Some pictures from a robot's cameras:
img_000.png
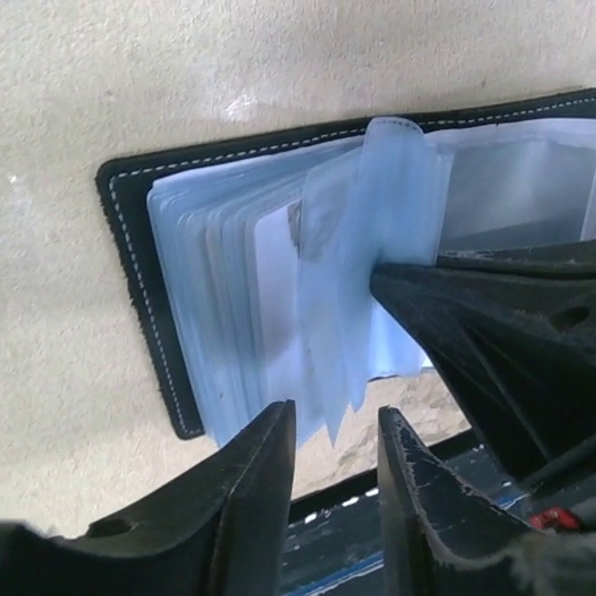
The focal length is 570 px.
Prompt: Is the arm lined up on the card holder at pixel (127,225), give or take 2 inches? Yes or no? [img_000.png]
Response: No

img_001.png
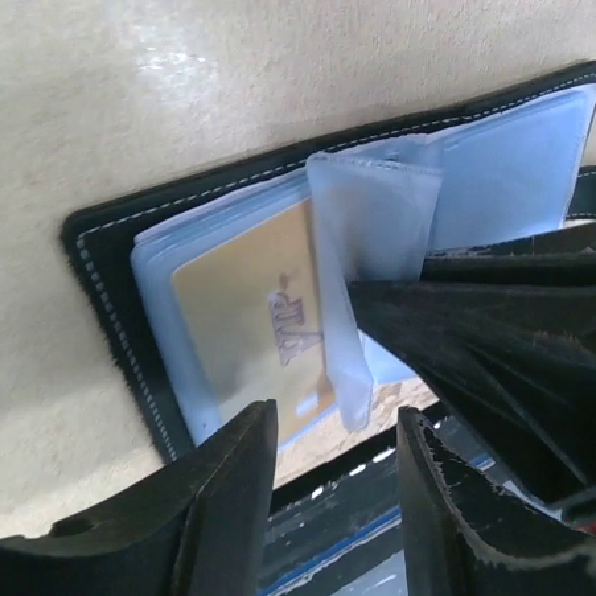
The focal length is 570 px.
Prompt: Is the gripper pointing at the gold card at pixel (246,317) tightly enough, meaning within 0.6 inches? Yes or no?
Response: No

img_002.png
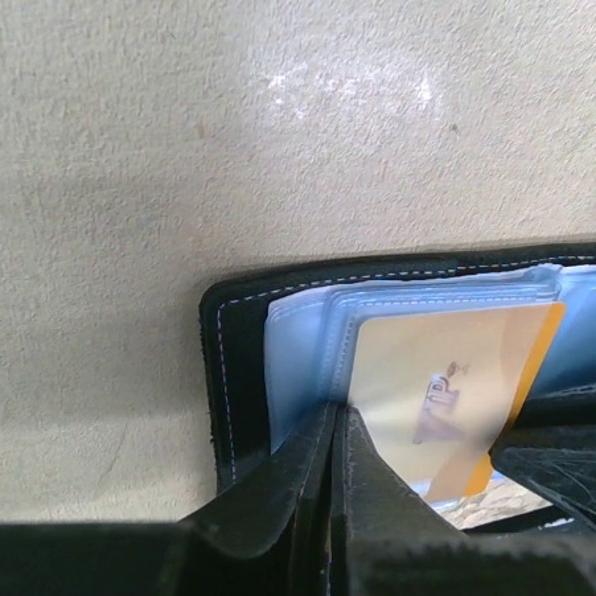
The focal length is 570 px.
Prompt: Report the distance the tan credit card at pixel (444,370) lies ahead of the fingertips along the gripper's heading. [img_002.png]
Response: 0.4 inches

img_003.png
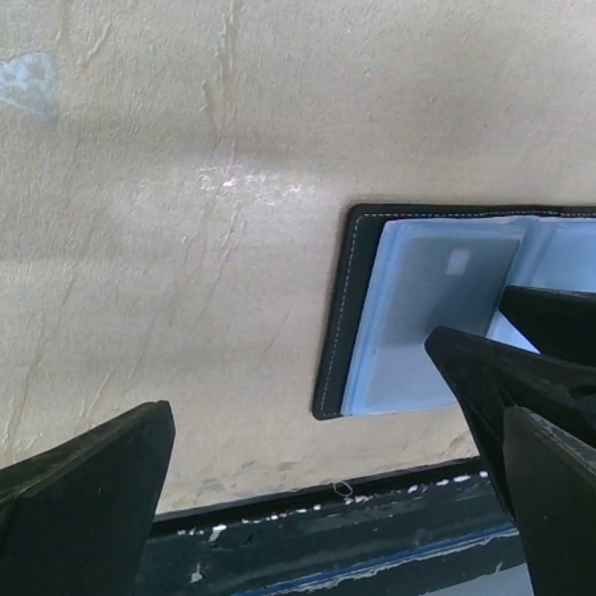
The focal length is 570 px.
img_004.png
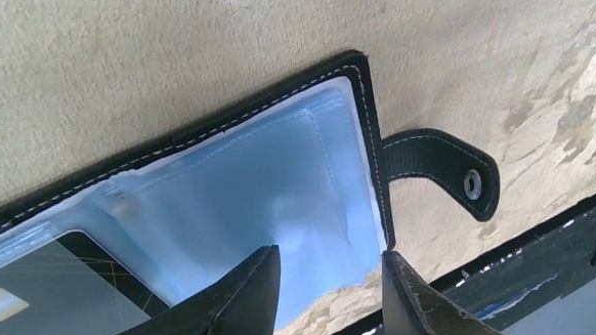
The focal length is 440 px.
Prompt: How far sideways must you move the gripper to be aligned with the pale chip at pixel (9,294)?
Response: 3.2 inches left

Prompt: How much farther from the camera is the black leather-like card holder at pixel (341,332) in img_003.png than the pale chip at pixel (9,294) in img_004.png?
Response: 4.6 inches

